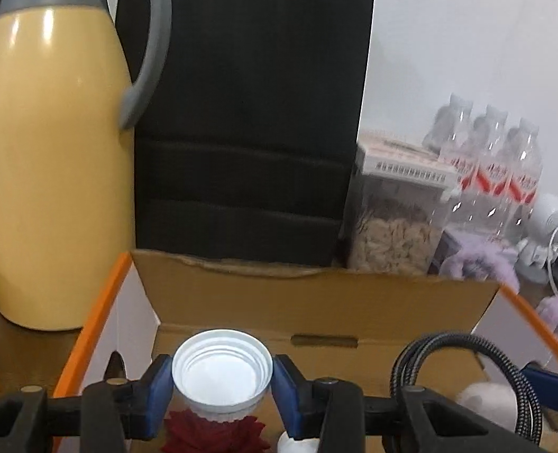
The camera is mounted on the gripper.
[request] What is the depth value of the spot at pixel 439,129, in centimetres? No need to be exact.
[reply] 49
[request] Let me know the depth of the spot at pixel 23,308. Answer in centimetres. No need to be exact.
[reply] 26
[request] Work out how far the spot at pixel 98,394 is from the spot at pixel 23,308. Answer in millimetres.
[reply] 230
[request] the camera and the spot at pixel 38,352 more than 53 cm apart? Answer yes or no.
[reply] no
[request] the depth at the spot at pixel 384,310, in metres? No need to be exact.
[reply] 0.31
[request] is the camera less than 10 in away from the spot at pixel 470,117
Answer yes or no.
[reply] no
